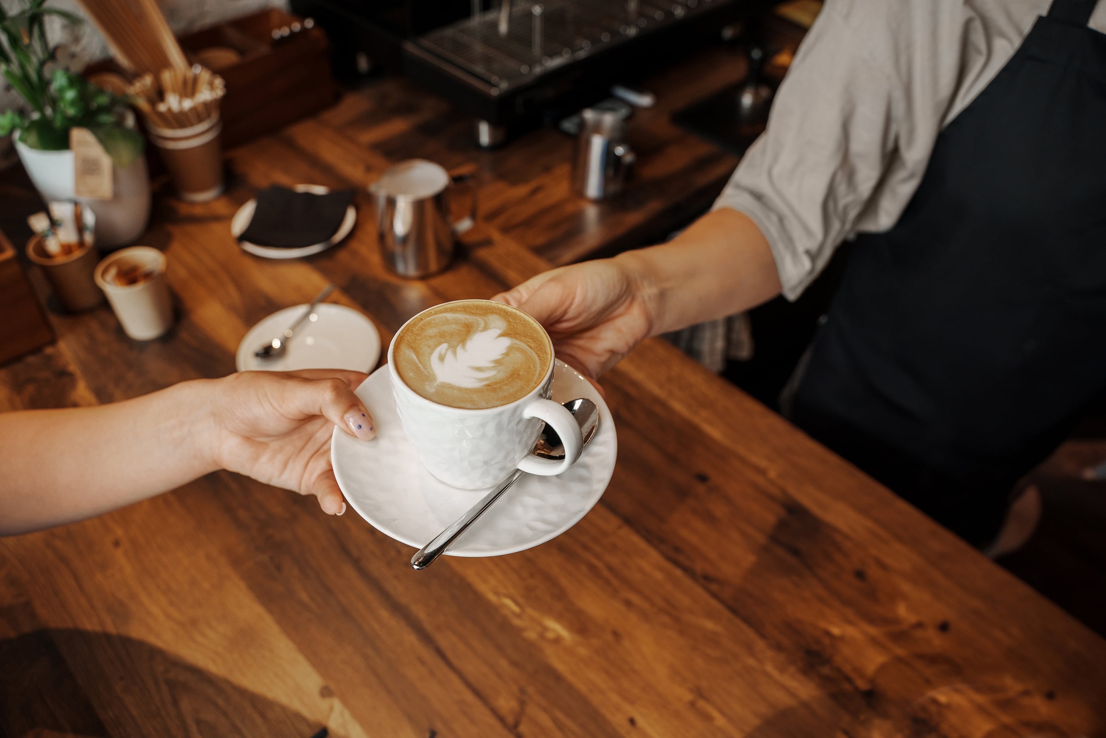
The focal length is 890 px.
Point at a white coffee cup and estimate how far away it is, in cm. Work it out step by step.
Pixel: (483, 433)
Edges: (399, 417), (581, 446)
Apparent size = sqrt((581 - 399)^2 + (446 - 417)^2) = 184 px
Physical size ≈ 9.8 cm
Depth = focal length * physical size / apparent size = 890 * 9.8 / 184 = 47.4 cm
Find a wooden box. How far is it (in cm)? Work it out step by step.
Pixel: (261, 72)
Edges: (89, 65), (336, 83)
Apparent size = sqrt((336 - 89)^2 + (83 - 65)^2) = 248 px
Physical size ≈ 26.5 cm
Depth = focal length * physical size / apparent size = 890 * 26.5 / 248 = 95.1 cm
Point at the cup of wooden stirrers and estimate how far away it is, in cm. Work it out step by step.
Pixel: (185, 126)
Edges: (168, 69), (205, 202)
Apparent size = sqrt((205 - 168)^2 + (202 - 69)^2) = 138 px
Physical size ≈ 12.8 cm
Depth = focal length * physical size / apparent size = 890 * 12.8 / 138 = 82.6 cm
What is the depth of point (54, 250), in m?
0.734
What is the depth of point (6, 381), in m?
0.689
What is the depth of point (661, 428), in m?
0.667
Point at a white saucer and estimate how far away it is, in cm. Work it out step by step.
Pixel: (439, 504)
Edges: (335, 476), (605, 485)
Apparent size = sqrt((605 - 335)^2 + (485 - 476)^2) = 270 px
Physical size ≈ 15.3 cm
Depth = focal length * physical size / apparent size = 890 * 15.3 / 270 = 50.4 cm
